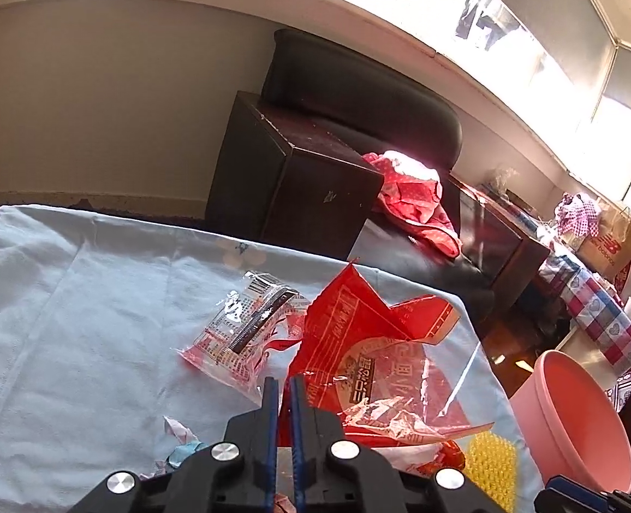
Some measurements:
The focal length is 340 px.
**Question:** How far apart are the point at (305, 482) and the point at (279, 322) in real space, point to point?
**Answer:** Roughly 14.8 cm

**Question:** From where the camera is, is the point at (470, 284) the more distant one compared to the point at (453, 169)?
**Answer:** No

**Question:** Range to the point at (131, 106)?
**Answer:** Roughly 90.8 cm

**Question:** Need depth of the point at (279, 322) from the camera.
**Answer:** Roughly 21.1 cm

**Question:** Depth-wise, the point at (108, 174) or the point at (305, 482): which comes first?
**Answer:** The point at (305, 482)

**Question:** In this image, is the point at (466, 185) over 300 cm away from the camera?
**Answer:** No

**Question:** Estimate the true distance between the point at (453, 169) and the point at (466, 185).
**Answer:** Roughly 59.0 cm

